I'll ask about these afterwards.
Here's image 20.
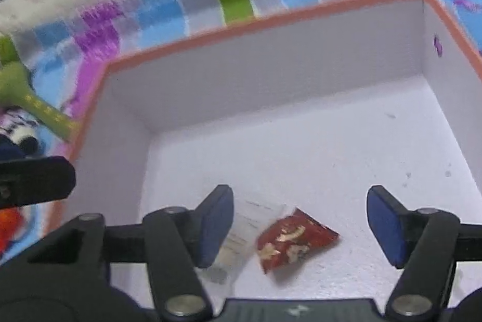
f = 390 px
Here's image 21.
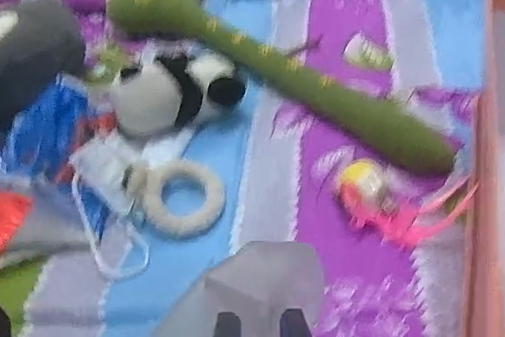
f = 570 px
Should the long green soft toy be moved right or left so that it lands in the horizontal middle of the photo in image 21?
right
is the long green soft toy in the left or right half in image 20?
left
